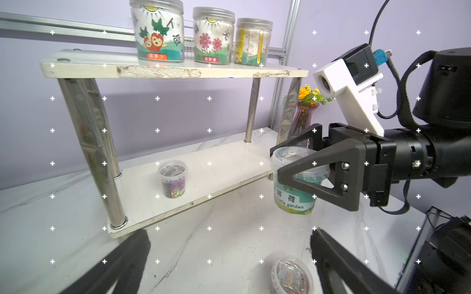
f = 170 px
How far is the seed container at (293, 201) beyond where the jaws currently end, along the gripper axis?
around 8.8 cm
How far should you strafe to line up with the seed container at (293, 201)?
7.5 cm to the right
